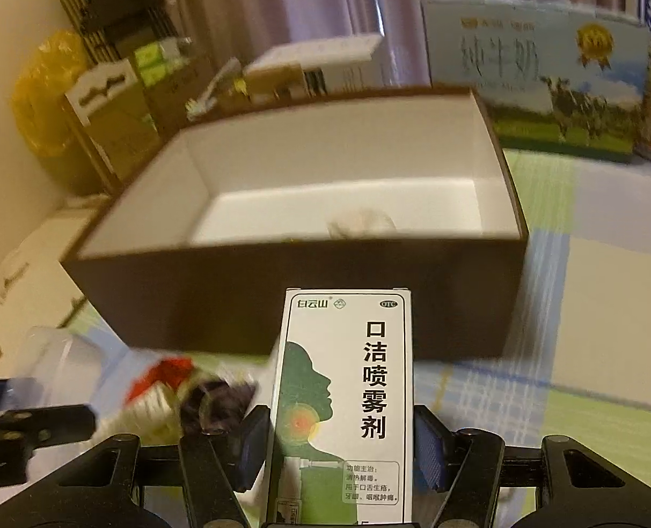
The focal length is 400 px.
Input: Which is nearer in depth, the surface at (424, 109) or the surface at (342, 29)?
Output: surface at (424, 109)
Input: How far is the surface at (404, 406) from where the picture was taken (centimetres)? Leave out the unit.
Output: 12.6
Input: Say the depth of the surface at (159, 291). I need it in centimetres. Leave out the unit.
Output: 28.1
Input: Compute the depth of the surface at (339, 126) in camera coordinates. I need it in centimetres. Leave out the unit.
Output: 42.5
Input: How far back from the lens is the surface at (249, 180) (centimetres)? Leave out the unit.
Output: 49.8
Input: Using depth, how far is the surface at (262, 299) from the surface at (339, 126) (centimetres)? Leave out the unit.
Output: 24.4
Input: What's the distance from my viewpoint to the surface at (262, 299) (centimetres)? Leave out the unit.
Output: 26.5
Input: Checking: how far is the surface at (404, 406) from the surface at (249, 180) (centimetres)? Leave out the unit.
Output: 42.0
